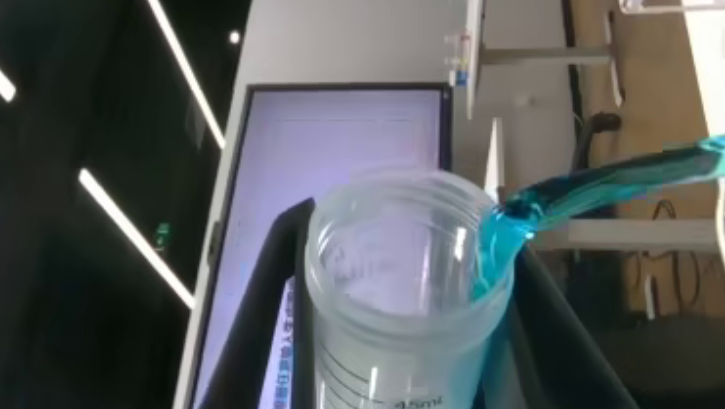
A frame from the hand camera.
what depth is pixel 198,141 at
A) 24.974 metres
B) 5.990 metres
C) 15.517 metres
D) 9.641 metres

B

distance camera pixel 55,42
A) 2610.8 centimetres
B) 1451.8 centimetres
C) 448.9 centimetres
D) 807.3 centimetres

C

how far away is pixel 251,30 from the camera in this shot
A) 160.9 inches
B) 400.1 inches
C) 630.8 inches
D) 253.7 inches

A

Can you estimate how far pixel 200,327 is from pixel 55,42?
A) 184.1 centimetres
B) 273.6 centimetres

B

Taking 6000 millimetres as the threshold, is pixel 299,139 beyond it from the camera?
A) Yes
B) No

B

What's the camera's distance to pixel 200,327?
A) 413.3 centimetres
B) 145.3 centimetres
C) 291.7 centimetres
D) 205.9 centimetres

C

